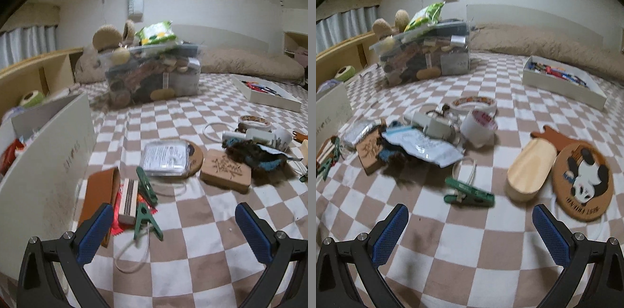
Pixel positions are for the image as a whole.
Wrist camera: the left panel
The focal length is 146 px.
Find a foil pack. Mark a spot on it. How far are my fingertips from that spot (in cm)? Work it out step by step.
Where the fingertips would meet: pixel (173, 201), depth ≈ 13.1 cm
Foil pack: pixel (166, 156), depth ≈ 22.5 cm
Forward = object depth − fingertip depth = 22.5 − 13.1 = 9.4 cm
Right of the fingertips ≈ -1.0 cm
Down from the fingertips ≈ -4.4 cm
Distance = √(forward² + right² + down²) = √(9.4² + (-1.0)² + (-4.4)²) = 10.4 cm
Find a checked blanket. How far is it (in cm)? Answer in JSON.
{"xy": [198, 261], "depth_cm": 12.2}
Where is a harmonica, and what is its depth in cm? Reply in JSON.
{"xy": [129, 200], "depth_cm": 15.6}
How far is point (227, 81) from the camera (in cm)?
66.9
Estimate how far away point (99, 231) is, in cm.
7.9
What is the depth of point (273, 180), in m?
0.196
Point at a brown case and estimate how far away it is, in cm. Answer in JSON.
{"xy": [99, 190], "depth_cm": 16.9}
